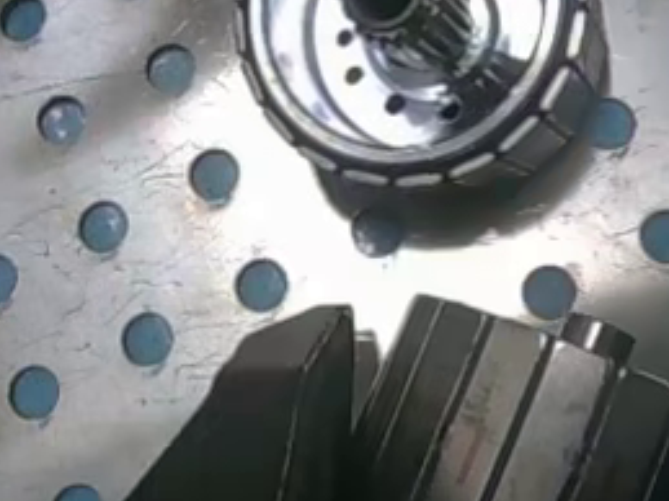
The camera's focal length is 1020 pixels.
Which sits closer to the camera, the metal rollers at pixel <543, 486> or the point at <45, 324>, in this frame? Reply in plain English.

It looks like the metal rollers at pixel <543, 486> is nearer.

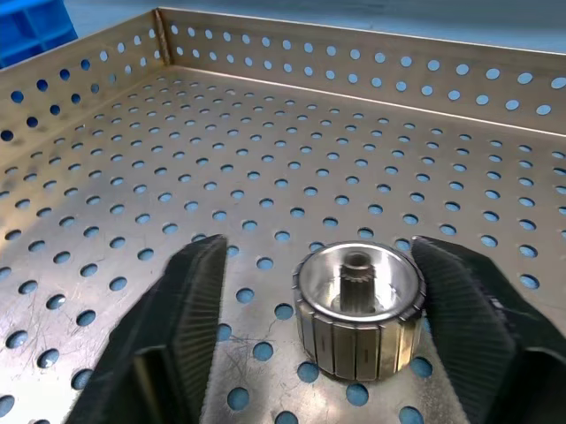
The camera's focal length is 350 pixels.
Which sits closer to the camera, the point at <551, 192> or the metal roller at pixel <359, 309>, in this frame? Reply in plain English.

It looks like the metal roller at pixel <359, 309> is nearer.

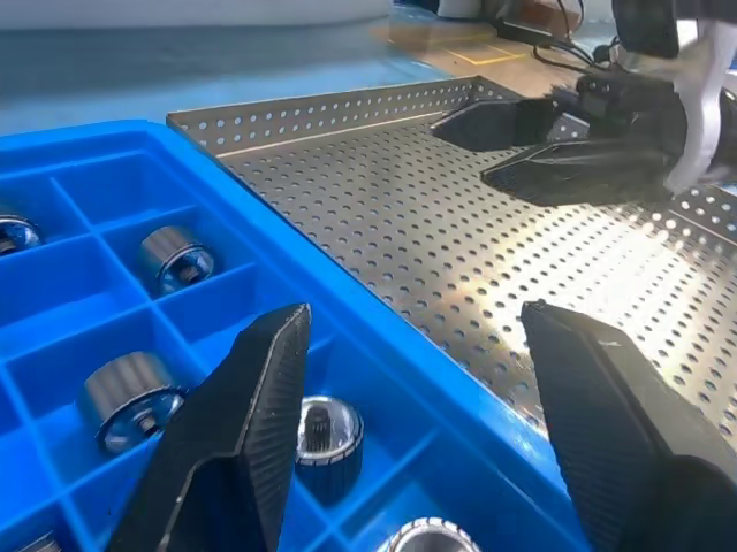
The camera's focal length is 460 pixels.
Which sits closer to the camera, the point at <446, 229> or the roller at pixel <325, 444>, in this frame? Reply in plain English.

It looks like the roller at pixel <325, 444> is nearer.

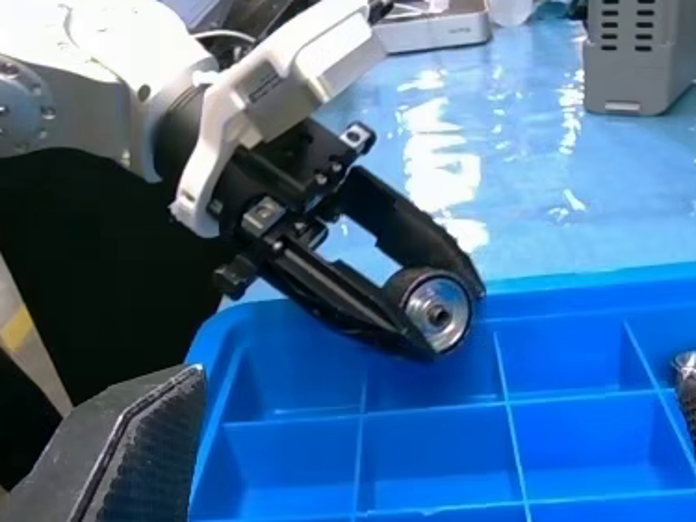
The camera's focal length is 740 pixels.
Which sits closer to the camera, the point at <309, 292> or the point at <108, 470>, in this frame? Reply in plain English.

It looks like the point at <108, 470> is nearer.

